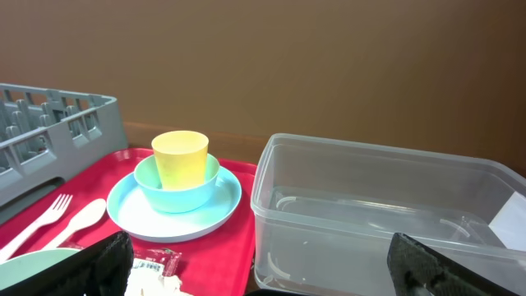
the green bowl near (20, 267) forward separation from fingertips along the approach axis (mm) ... 96
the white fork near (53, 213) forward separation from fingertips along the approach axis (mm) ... 206
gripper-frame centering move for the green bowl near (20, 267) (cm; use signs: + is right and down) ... (-21.3, 12.3)
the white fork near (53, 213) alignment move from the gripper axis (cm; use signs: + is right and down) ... (-27.3, 15.2)
